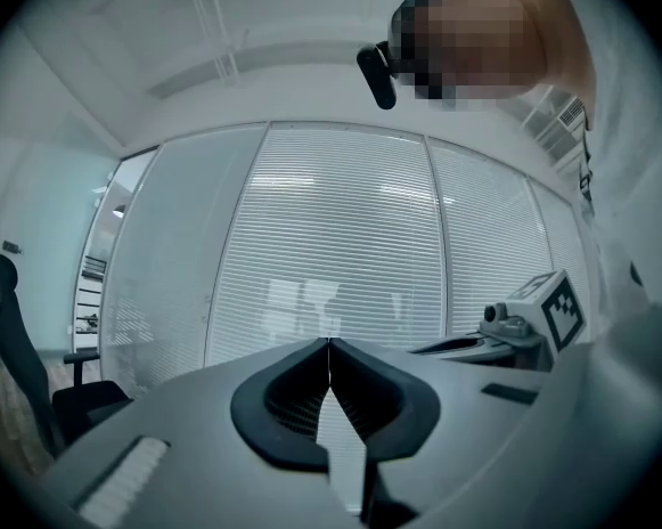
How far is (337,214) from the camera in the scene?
0.831 metres

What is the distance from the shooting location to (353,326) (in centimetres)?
71.2

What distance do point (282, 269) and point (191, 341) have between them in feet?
1.985

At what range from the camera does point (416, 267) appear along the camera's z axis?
0.773m

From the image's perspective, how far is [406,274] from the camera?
0.766 meters

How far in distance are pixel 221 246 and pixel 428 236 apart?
42.06 inches

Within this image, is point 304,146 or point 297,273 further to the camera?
point 304,146

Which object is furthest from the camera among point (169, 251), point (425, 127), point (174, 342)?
point (425, 127)

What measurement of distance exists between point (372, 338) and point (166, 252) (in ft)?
4.004

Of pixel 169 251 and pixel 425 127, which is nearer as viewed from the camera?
pixel 169 251

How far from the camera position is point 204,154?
0.949 meters

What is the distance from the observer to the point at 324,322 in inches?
28.21

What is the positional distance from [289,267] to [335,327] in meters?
0.335

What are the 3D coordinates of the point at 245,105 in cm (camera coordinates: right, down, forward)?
(-61.3, -115.3, 87.6)

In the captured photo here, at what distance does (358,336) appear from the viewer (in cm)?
70.0

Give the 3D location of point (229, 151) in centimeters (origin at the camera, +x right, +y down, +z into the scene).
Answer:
(-70.3, -78.8, 94.5)

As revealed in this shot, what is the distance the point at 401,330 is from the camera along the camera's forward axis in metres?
0.708

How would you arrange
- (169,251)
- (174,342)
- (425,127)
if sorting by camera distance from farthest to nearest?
1. (425,127)
2. (169,251)
3. (174,342)

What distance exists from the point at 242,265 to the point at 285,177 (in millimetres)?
541

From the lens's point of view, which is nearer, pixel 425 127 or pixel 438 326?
pixel 438 326

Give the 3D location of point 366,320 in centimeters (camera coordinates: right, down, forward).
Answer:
(15.2, 24.4, 71.9)

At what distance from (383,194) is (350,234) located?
30.3cm

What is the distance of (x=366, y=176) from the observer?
887 mm
